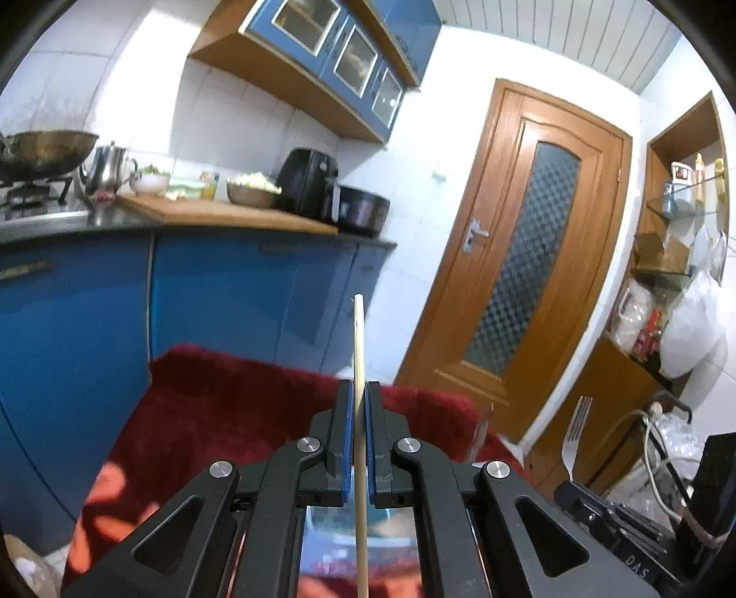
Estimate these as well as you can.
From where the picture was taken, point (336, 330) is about 1.325 meters away.
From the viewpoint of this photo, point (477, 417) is 0.493 meters away.
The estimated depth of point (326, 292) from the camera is 1.089 meters.
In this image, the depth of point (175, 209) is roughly 0.428 meters.
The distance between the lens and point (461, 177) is 1.291 meters.
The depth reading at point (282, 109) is 1.015 meters.
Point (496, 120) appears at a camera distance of 1.129 meters.
